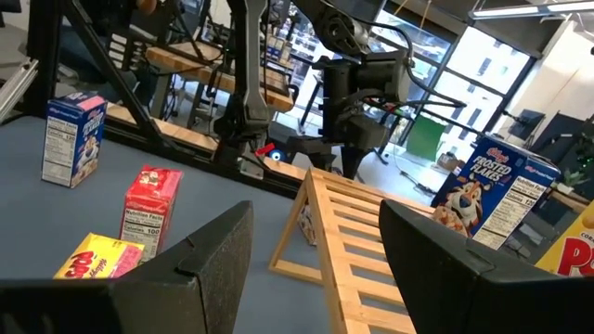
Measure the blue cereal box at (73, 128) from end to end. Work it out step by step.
Real span ≈ 13.4 cm
Edge pixels: (65, 186), (79, 92)
Span in pixels = √((79 − 65)² + (186 − 92)²) = 95 px
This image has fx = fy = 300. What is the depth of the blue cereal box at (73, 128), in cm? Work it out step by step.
Distance from the camera = focal length × real span / span in pixels = 300 × 13.4 / 95 = 42.3 cm
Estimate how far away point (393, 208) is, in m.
0.096
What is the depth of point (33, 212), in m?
0.373
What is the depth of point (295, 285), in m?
0.436
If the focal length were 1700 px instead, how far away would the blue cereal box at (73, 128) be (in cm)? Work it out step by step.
Distance from the camera = focal length × real span / span in pixels = 1700 × 13.4 / 95 = 239.8 cm
